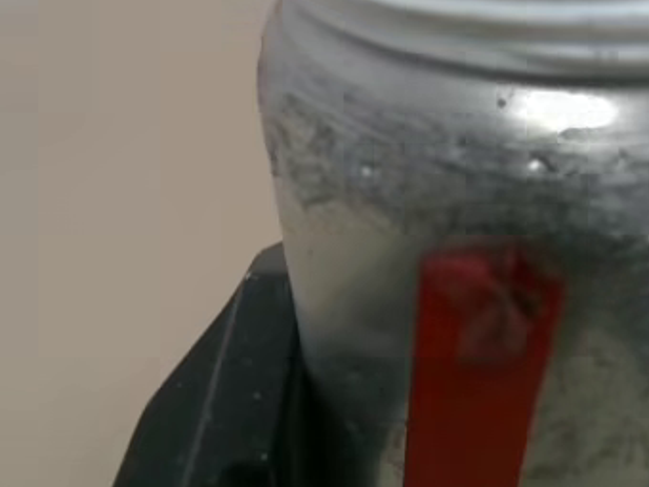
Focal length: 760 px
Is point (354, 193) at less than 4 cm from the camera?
No
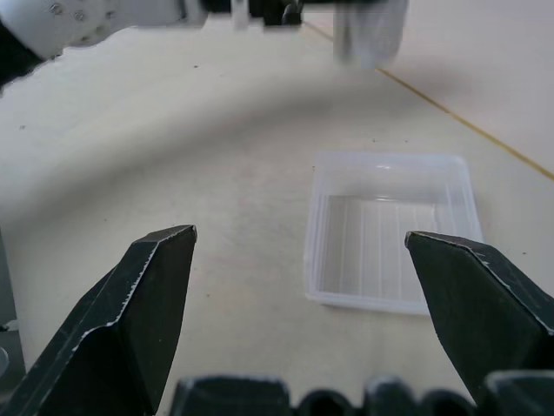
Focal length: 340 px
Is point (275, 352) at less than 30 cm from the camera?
Yes
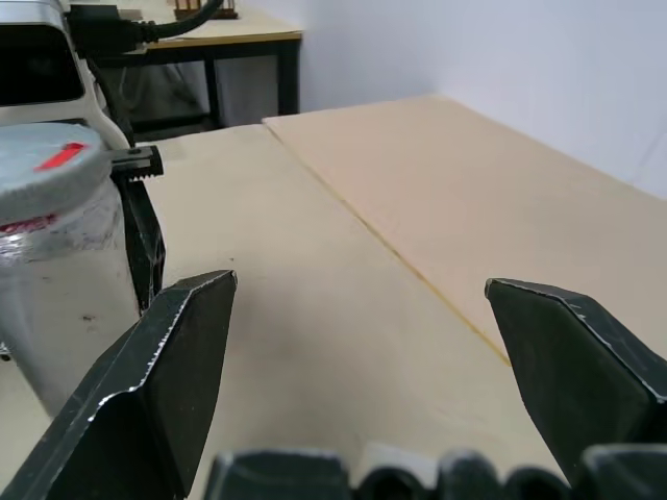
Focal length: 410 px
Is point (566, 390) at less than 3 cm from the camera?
No
